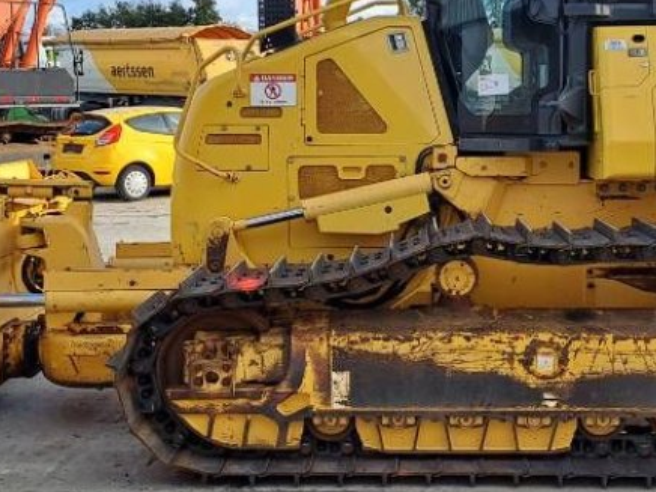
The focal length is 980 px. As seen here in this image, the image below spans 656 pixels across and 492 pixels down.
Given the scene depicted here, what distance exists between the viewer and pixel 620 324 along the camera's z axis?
14.2ft

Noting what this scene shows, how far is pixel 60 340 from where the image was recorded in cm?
513

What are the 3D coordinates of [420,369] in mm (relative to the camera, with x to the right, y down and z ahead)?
(411, 544, 4355)

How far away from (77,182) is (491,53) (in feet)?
9.81

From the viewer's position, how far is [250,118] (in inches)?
195

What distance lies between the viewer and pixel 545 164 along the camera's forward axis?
4.73m

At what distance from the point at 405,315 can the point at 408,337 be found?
0.50 ft

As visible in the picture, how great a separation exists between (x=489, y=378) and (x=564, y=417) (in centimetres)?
37

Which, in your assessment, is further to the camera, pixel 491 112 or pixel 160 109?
pixel 160 109

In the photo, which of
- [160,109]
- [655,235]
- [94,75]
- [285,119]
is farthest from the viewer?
[94,75]

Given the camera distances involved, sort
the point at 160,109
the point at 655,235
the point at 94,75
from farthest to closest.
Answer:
the point at 94,75 → the point at 160,109 → the point at 655,235

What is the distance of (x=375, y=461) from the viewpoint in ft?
14.6

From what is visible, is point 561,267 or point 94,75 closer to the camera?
point 561,267

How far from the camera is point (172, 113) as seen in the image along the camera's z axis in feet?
53.2

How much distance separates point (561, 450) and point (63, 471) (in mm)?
2309

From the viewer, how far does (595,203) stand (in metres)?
4.71

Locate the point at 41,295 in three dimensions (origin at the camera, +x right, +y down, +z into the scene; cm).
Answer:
(-151, 26, 538)

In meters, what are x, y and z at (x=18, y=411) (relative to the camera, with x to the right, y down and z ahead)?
(-1.72, 0.92, 5.76)

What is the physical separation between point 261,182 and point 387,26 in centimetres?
101

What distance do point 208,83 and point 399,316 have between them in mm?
1580

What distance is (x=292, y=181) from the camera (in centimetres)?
495

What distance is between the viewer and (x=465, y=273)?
4333 millimetres

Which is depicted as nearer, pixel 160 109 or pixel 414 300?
pixel 414 300
